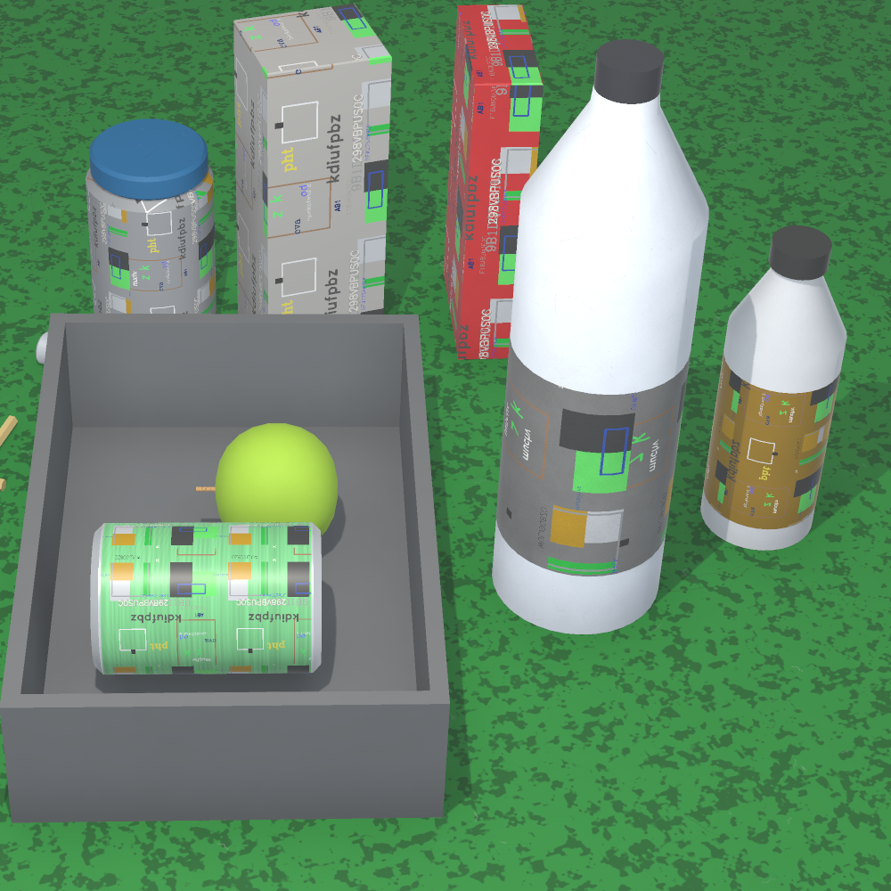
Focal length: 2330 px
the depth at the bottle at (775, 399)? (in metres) The bottle at (775, 399) sits about 1.19 meters away.
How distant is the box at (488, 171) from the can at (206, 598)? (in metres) About 0.32 meters.
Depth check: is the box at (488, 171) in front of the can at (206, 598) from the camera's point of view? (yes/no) No
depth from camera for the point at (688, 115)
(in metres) The depth is 1.61 meters.
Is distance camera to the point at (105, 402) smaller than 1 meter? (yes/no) No
